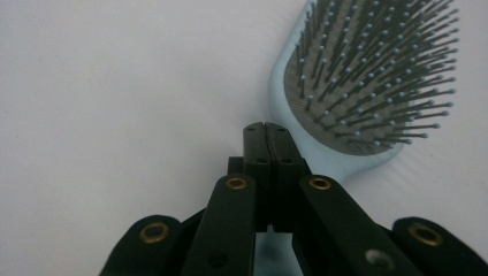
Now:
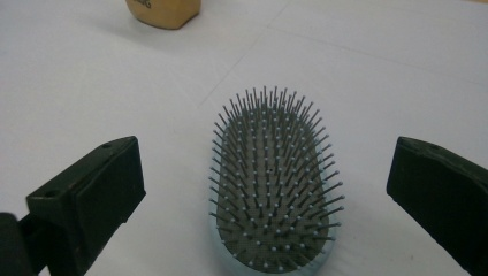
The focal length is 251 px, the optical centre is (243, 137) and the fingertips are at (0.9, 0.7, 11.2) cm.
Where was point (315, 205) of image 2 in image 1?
[408, 97]
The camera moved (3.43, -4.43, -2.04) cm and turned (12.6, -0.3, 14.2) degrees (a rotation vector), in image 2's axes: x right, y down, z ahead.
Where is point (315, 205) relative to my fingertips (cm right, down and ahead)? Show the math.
In image 1: (408, 97)
Lens distortion: small
With the camera's turn undone = (408, 97) rotated by (-12.6, 0.3, -14.2) degrees = (397, 114)
Parallax in y = 114 - 205 = -91 px
Pixels from centre = 114 - 137 = -23 px
Depth = (focal length · move down - pixels from centre · move ahead) / parallax = (251 · (-4.43) - (-23) · (-2.04)) / (-91) = (-1111.93 - 46.92) / (-91) = -1158.85 / (-91) = 12.7 cm
Right of the camera = (x - centre x) · depth / focal length = (315 - 243) · 12.7 / 251 = 3.6 cm
Down from the camera = (y - centre y) · depth / focal length = (205 - 137) · 12.7 / 251 = 3.4 cm
From the fingertips = (right, down, depth) - fingertips = (3.6, 3.4, 12.7) - (0.9, 0.7, 11.2) = (2.7, 2.7, 1.5) cm
Between the fingers? no
